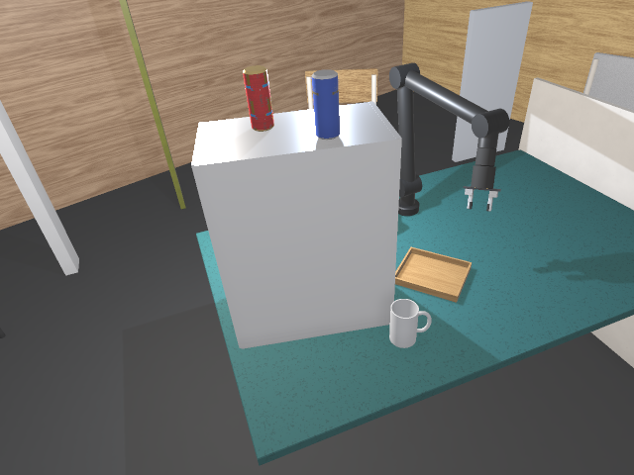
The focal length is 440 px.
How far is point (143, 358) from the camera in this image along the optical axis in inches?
79.42

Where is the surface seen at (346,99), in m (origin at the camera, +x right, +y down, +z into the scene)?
(0.174, -0.824, 2.633)

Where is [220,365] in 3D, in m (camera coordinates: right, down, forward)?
(-0.428, 0.568, 1.956)

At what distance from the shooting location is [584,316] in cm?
123.2

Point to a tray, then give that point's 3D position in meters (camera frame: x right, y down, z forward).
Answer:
(433, 273), at (0.372, 0.116, 1.413)

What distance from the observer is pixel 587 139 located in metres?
1.72

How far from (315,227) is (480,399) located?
1.17m

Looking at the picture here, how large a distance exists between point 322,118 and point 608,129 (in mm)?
1290

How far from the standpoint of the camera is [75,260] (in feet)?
8.46

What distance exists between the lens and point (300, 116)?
1.07m

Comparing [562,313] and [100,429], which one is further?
[100,429]

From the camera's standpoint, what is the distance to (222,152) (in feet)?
3.06

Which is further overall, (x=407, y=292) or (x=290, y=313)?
(x=407, y=292)

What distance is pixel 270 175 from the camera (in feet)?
3.05

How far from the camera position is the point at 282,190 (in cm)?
95.4

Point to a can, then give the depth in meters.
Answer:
[326,104], 0.899 meters

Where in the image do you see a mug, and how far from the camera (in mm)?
(405, 327), 1138 mm

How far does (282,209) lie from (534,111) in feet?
4.88

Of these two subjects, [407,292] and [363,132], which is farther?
[407,292]

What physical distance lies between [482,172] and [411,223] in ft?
1.36
